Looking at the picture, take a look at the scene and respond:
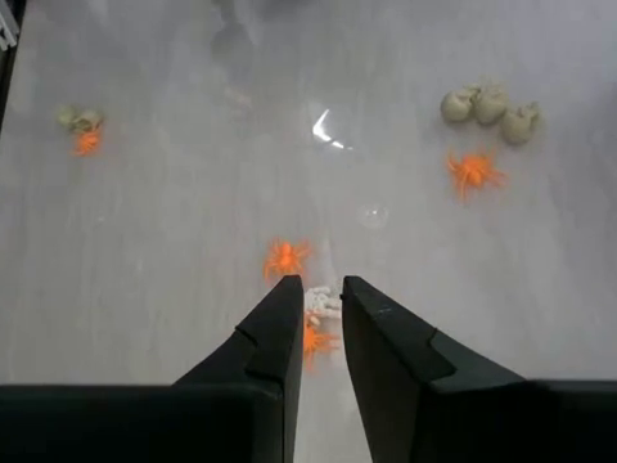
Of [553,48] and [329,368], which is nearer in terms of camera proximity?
[329,368]

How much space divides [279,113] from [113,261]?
152 millimetres

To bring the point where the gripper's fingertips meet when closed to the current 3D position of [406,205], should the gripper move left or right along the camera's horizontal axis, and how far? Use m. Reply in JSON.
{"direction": "right", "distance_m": 0.048}

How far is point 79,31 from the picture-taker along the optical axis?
15.83 inches

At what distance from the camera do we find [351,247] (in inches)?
9.14

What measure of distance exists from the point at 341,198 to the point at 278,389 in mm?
194

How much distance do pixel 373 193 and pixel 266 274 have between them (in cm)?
7.7

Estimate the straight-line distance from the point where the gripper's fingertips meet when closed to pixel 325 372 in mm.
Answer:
115

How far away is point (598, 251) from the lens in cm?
19.5

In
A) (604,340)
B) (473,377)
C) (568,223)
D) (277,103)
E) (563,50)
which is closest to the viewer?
(473,377)

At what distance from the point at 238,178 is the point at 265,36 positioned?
121 millimetres

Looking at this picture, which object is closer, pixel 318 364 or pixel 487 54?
pixel 318 364

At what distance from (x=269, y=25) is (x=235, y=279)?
0.200 m

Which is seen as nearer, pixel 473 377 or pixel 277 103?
pixel 473 377

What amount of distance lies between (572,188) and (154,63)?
0.316m

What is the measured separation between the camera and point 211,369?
0.061 meters

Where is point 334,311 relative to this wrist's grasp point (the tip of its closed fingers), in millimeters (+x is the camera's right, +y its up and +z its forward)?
(7, -23, 107)

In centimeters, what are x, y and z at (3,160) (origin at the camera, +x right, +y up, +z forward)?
(-27.6, 6.5, 36.3)

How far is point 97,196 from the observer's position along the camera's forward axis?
308mm

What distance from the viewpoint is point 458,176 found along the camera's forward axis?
0.748 feet

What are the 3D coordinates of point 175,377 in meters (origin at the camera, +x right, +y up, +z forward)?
(-0.076, -0.083, 0.236)

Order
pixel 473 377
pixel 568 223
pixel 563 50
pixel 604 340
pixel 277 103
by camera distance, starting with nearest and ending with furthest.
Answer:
pixel 473 377, pixel 604 340, pixel 568 223, pixel 563 50, pixel 277 103

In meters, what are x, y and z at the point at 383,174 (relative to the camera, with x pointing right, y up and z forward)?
(0.043, 0.033, 0.242)

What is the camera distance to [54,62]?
1.298ft

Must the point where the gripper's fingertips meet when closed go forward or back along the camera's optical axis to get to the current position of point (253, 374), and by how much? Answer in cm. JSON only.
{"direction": "back", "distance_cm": 5.0}

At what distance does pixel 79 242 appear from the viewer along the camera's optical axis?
0.973ft

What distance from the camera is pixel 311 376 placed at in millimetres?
213
